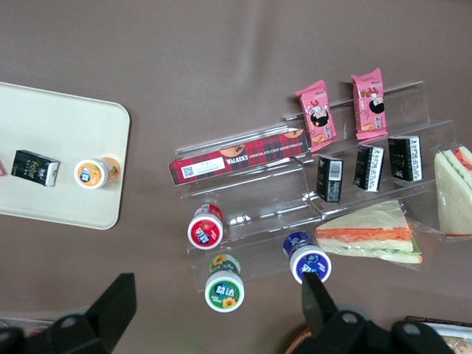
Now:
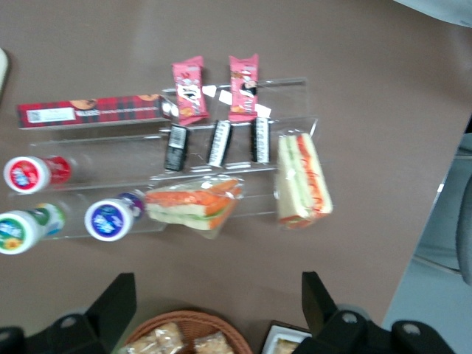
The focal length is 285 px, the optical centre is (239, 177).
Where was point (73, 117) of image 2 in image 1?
[223, 166]
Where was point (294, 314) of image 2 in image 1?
[427, 308]
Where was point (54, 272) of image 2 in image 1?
[200, 305]
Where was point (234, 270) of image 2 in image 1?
[367, 276]
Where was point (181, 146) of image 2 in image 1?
[339, 178]
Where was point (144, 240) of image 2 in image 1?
[279, 263]
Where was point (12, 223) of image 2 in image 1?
[226, 285]
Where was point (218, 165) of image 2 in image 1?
[376, 190]
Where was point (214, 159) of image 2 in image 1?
[372, 185]
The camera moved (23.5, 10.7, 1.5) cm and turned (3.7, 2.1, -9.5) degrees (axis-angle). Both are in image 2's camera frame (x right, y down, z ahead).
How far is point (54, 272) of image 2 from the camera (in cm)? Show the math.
In image 1: (200, 305)
Lens distortion: small
Without the rotation = (200, 305) rotated by (-3.7, -2.1, 9.5) degrees = (165, 319)
Disparity in x = 165 − 54 = 111 px
Pixels from centre = 165 − 239 = -74 px
Depth = (focal length × move right − pixels from centre × move ahead) ÷ disparity = (285 × 23.5 − (-74) × 1.5) ÷ 111 = (6697.5 − (-111)) ÷ 111 = 6808.5 ÷ 111 = 61.3 cm
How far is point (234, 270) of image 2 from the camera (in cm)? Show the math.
In image 1: (367, 276)
Lens distortion: small
Without the rotation = (367, 276) rotated by (-3.7, -2.1, 9.5) degrees = (338, 315)
Disparity in x = 338 − 234 = 104 px
Pixels from centre = 338 − 239 = 99 px
Depth = (focal length × move right − pixels from centre × move ahead) ÷ disparity = (285 × 23.5 − 99 × 1.5) ÷ 104 = (6697.5 − 148.5) ÷ 104 = 6549 ÷ 104 = 63.0 cm
